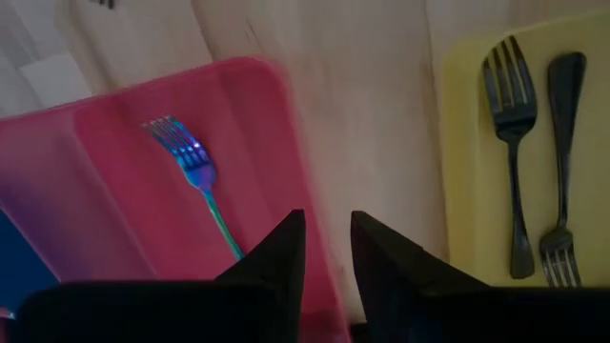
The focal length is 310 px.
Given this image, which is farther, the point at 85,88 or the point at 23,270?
the point at 23,270

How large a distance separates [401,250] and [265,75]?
16.6 centimetres

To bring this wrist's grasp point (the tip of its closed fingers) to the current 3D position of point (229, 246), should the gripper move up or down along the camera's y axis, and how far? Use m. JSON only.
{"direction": "down", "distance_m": 0.045}

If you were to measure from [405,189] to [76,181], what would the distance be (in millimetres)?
257

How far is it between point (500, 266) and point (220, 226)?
246mm

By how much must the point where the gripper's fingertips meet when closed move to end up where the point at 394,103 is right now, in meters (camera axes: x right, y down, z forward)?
(0.050, -0.068, 0.105)

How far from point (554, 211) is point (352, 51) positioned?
20.4cm

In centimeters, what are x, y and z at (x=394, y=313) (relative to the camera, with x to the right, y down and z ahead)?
(2.0, 3.2, 7.0)

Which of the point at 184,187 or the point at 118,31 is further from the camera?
the point at 184,187

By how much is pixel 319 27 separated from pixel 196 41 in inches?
3.20

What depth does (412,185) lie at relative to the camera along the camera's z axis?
24.1 centimetres

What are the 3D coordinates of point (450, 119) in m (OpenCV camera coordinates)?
(0.100, -0.038, 0.215)

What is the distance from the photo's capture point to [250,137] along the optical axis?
0.751 feet

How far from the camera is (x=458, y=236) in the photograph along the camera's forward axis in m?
0.255

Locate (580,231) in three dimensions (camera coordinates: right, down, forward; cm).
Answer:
(22.4, 4.6, 25.0)

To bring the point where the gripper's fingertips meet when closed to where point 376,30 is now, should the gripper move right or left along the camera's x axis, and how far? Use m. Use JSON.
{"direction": "right", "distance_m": 0.034}

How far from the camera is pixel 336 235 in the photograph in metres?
0.266

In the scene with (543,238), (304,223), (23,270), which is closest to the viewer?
(304,223)

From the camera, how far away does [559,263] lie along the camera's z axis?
26.3 centimetres

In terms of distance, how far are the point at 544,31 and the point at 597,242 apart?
18.4 centimetres

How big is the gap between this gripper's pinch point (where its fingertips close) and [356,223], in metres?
0.014

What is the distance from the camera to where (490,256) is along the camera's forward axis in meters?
0.265

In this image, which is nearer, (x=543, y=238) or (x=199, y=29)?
(x=199, y=29)

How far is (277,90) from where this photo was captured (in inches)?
8.40

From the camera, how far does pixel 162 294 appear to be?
0.035m

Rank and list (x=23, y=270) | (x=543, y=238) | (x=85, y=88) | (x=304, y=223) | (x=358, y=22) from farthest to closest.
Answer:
(x=23, y=270)
(x=543, y=238)
(x=85, y=88)
(x=358, y=22)
(x=304, y=223)

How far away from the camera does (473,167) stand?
23.0 centimetres
